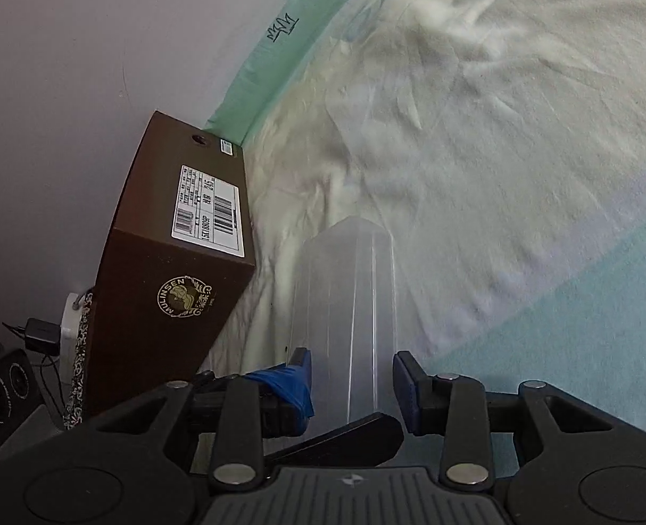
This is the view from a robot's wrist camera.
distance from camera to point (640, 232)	3.7in.
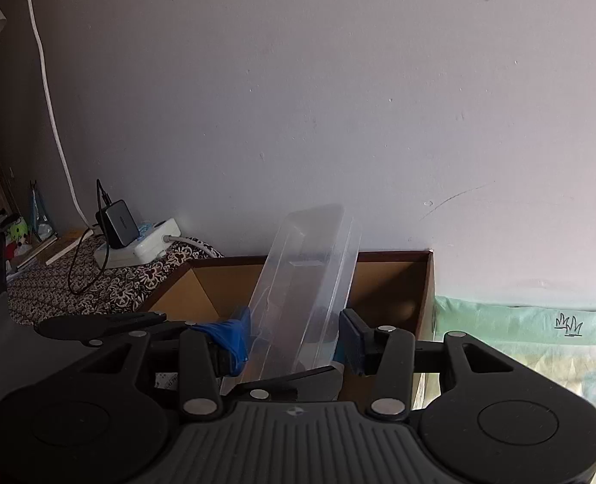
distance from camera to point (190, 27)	11.3in.
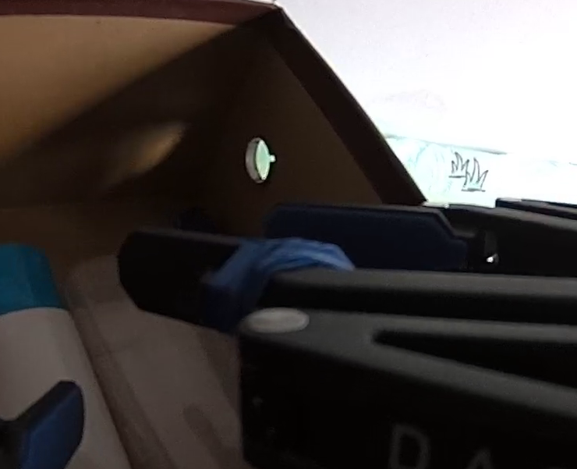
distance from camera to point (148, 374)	7.9in.
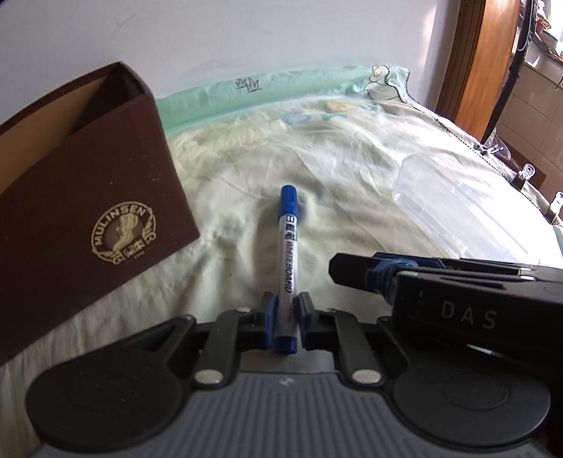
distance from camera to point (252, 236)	7.9in.
